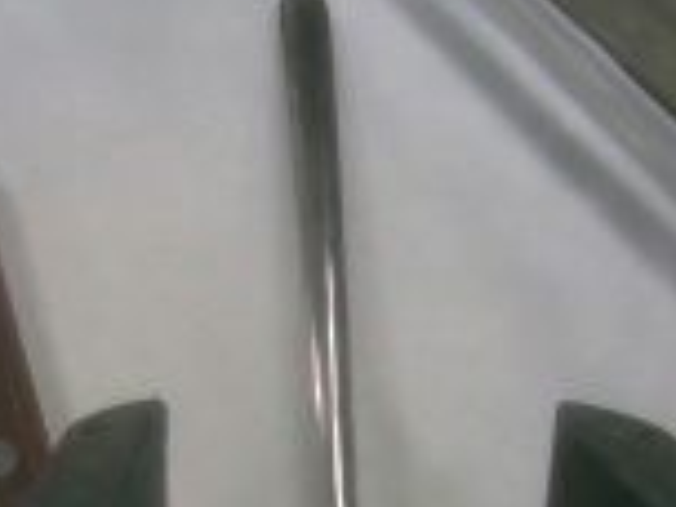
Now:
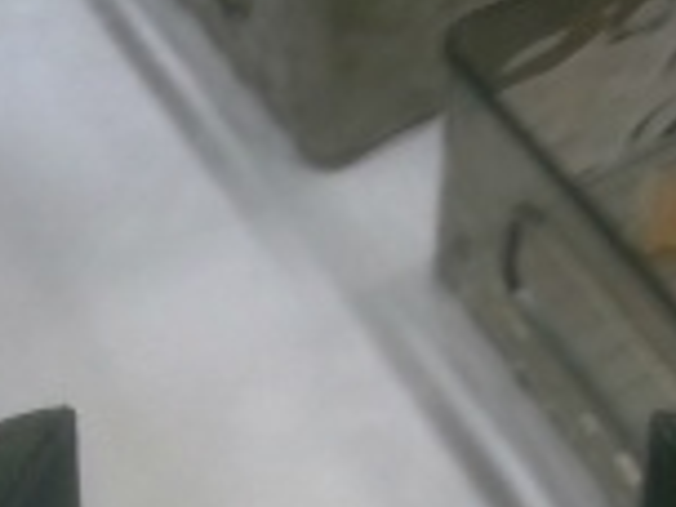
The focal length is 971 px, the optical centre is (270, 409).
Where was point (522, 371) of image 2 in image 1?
out of view
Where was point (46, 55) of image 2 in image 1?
out of view
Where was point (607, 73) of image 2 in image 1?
out of view
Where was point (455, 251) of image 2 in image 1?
out of view
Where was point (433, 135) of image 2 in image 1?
out of view
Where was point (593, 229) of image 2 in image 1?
out of view
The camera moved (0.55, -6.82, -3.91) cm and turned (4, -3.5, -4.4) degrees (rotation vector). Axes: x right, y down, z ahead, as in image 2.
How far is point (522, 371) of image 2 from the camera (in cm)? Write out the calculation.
Match in image 1: out of view, so can't triangulate
Depth ~ 23.4 cm
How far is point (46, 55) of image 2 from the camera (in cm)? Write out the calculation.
Match in image 1: out of view, so can't triangulate
Depth ~ 31.0 cm
